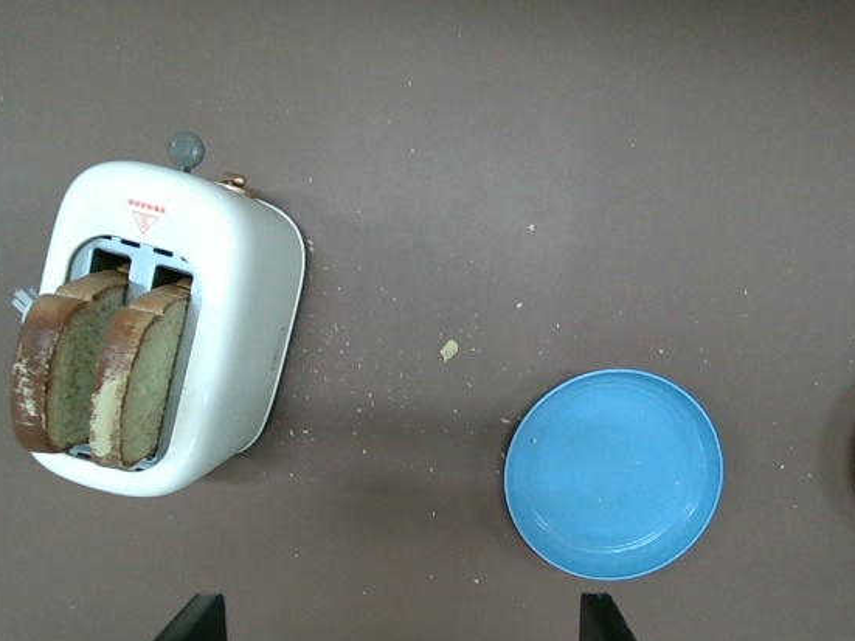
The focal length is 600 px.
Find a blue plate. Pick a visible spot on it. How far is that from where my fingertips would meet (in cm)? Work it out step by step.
Where the fingertips would meet: pixel (405, 607), depth ≈ 16.4 cm
Blue plate: pixel (615, 461), depth ≈ 55.7 cm
Forward = object depth − fingertip depth = 55.7 − 16.4 = 39.3 cm
Right of the fingertips ≈ 17.0 cm
Down from the fingertips ≈ 1.4 cm
Total distance = √(forward² + right² + down²) = √(39.3² + 17.0² + 1.4²) = 42.8 cm
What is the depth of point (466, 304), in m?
0.543
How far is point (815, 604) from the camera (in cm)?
57.9
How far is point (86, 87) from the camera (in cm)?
52.0
